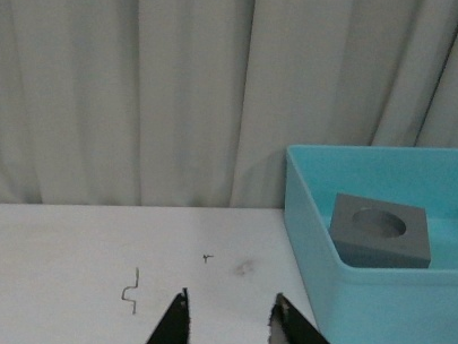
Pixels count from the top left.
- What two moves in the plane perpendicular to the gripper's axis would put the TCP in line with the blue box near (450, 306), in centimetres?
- Right: 21.4 centimetres, down: 18.9 centimetres.
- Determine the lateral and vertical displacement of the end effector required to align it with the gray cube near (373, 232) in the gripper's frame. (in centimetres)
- Right: 18.0 centimetres, down: 17.6 centimetres.
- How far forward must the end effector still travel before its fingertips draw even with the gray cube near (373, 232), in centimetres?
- 28.8 centimetres.
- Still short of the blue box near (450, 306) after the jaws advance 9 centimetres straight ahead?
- Yep.
